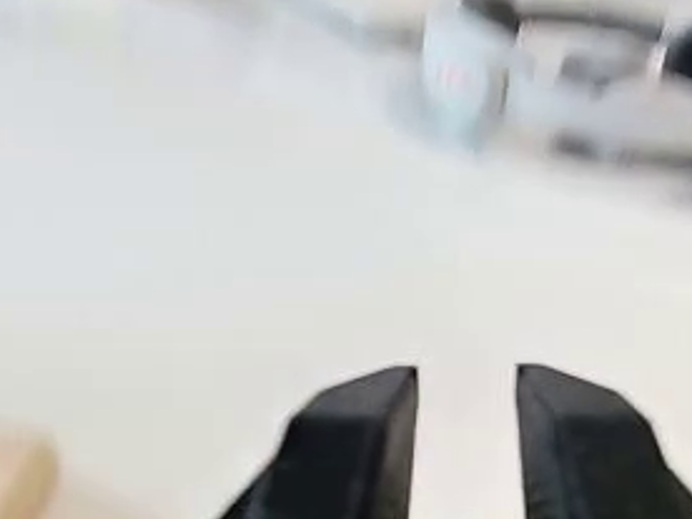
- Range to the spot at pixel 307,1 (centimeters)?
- 63.2 centimeters
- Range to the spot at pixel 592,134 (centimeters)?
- 42.3 centimeters
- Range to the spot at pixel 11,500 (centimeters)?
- 19.2 centimeters
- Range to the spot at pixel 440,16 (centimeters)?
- 46.8 centimeters
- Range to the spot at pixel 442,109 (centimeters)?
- 46.6 centimeters
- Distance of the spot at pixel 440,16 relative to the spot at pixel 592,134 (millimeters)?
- 117 millimeters
